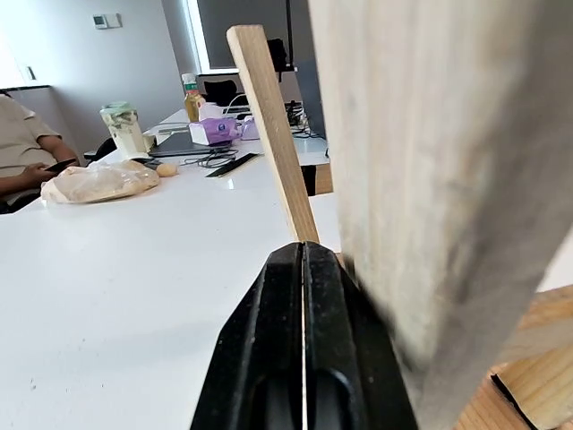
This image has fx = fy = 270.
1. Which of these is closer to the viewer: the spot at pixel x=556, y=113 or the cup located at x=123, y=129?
spot at pixel x=556, y=113
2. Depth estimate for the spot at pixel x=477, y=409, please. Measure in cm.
17.2
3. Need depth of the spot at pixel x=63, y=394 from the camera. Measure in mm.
207
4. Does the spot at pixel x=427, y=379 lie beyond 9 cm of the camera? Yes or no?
No
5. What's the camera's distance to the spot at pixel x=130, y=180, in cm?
54.7
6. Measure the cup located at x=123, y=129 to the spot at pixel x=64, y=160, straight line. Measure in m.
0.524
